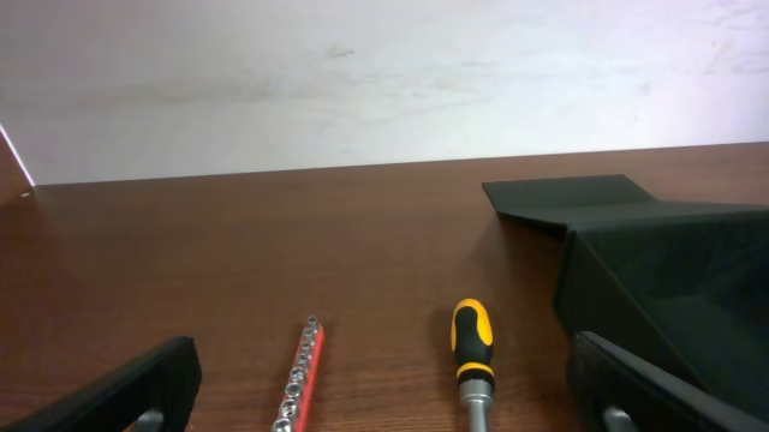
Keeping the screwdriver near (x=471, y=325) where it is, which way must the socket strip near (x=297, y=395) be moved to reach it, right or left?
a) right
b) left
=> a
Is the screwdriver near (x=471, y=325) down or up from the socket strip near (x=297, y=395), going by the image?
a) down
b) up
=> b
